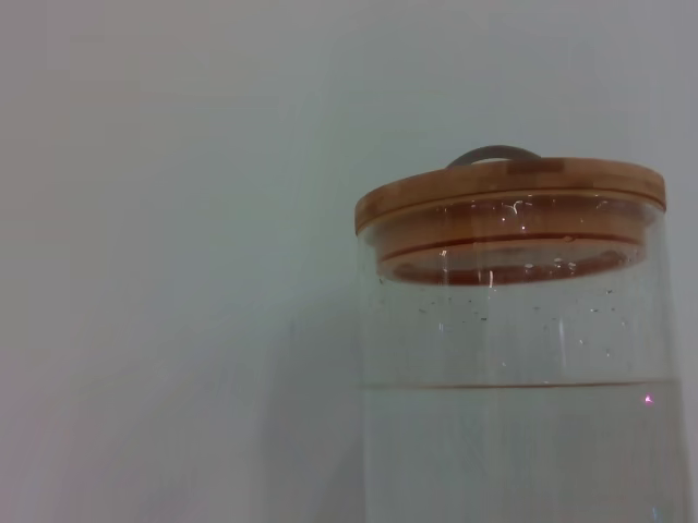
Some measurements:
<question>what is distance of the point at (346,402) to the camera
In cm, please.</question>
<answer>The depth is 43.0cm.</answer>
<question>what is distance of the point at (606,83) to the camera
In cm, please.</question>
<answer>The depth is 50.4cm.</answer>
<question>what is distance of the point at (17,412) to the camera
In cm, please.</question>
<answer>The depth is 40.0cm.</answer>
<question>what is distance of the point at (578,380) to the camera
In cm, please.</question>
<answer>The depth is 29.1cm.</answer>
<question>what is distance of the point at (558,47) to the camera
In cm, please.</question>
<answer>The depth is 50.2cm.</answer>
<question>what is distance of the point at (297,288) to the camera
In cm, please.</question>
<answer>The depth is 43.8cm.</answer>
